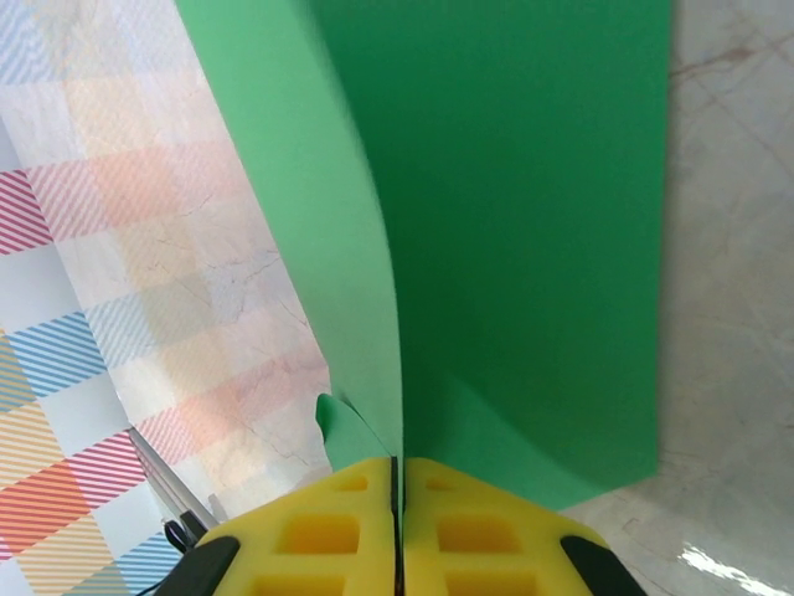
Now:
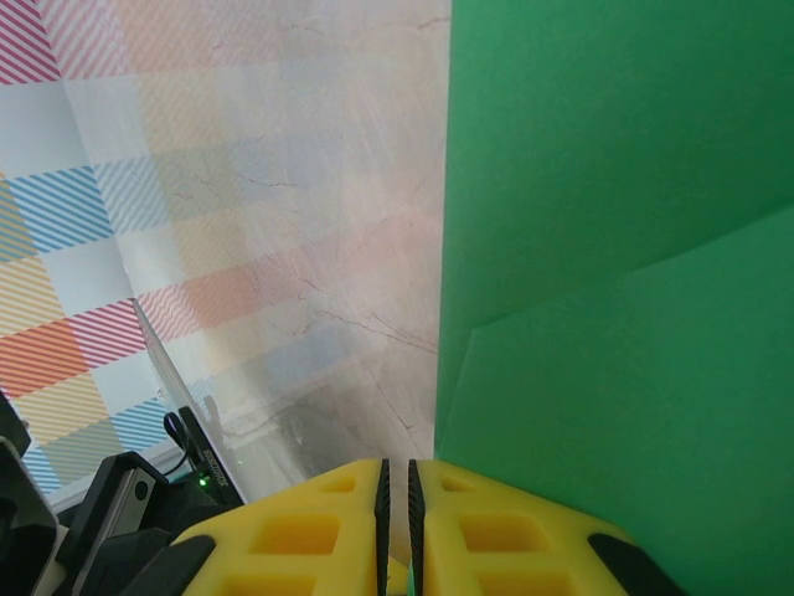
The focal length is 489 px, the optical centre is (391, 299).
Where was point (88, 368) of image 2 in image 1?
[90, 509]
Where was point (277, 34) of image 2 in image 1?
[186, 103]
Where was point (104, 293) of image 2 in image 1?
[101, 428]
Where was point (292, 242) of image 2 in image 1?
[221, 240]
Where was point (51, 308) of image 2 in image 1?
[50, 451]
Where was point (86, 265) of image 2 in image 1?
[82, 403]
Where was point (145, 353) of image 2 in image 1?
[146, 483]
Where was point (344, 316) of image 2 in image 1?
[258, 269]
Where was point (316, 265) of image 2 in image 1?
[237, 243]
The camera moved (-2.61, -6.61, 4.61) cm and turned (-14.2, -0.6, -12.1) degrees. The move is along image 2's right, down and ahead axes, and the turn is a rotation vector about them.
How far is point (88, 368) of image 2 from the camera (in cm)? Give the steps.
Match in image 1: (90, 509)
Lens distortion: small
Corrected for the turn = (90, 509) rotated by (14.2, 0.6, 12.1) degrees = (91, 316)
Shift in y = 316 - 368 = -52 px
Pixels from centre = 316 - 299 = 17 px
Depth = (focal length * move down - pixels from centre * move ahead) / shift = (489 * (-6.61) - 17 * 4.61) / (-52) = (-3232.29 - 78.37) / (-52) = -3310.66 / (-52) = 63.7 cm
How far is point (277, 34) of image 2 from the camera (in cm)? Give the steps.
Match in image 1: (186, 103)
Lens distortion: small
Corrected for the turn = (186, 103) rotated by (14.2, 0.6, 12.1) degrees = (226, -102)
Shift in y = -102 - 34 = -136 px
Pixels from centre = -102 - 299 = -401 px
Depth = (focal length * move down - pixels from centre * move ahead) / shift = (489 * (-6.61) - (-401) * 4.61) / (-136) = (-3232.29 - (-1848.61)) / (-136) = -1383.68 / (-136) = 10.2 cm
